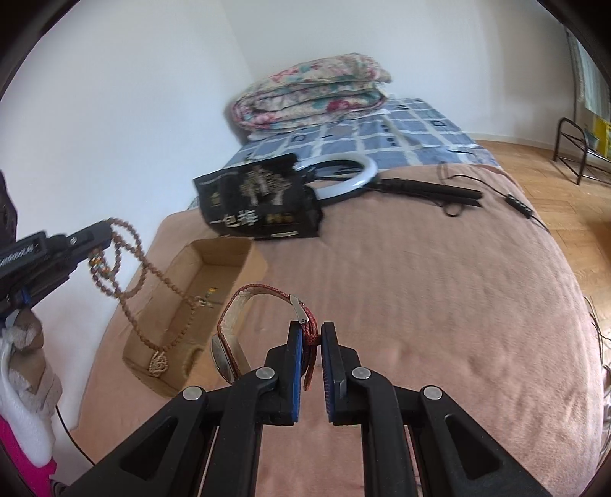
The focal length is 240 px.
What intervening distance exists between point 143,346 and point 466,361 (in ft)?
1.548

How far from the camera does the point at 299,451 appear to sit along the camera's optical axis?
7.73 inches

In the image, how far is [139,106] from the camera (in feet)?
1.583

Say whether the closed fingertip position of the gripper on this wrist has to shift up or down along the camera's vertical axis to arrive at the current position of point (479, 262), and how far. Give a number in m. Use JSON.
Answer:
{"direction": "up", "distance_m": 0.042}

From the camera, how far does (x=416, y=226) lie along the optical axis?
36.5 cm

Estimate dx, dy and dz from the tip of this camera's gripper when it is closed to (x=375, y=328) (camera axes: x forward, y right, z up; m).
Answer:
(0.143, 0.082, -0.040)

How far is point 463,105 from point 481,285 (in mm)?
1560

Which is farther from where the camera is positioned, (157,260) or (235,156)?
(235,156)

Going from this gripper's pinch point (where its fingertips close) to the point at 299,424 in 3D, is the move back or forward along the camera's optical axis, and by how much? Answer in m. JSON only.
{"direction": "forward", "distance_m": 0.088}

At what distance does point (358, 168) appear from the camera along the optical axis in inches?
21.31

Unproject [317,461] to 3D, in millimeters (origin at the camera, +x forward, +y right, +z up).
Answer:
(184, 11, -205)

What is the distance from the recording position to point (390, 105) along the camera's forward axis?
100.0 cm

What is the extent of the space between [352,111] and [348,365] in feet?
3.663

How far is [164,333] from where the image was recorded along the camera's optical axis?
1.156 ft

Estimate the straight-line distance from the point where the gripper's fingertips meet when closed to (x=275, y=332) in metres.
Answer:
0.192

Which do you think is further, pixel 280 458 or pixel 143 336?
pixel 143 336

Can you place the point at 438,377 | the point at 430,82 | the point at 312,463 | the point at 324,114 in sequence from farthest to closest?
the point at 430,82 → the point at 324,114 → the point at 438,377 → the point at 312,463

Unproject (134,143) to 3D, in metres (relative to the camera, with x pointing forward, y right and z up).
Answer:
(0.506, -0.532, 0.377)

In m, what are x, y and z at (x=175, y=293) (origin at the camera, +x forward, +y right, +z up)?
(0.384, -0.245, -0.051)

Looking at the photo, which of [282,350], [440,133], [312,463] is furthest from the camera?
[440,133]

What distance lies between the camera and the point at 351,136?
0.763 meters

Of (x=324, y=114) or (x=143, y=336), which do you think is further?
(x=324, y=114)

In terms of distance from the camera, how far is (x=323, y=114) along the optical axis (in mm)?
923

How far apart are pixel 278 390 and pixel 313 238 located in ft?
1.158

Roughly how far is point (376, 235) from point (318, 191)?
0.493 ft

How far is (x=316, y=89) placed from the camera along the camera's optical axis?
833mm

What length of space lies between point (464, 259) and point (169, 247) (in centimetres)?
65.9
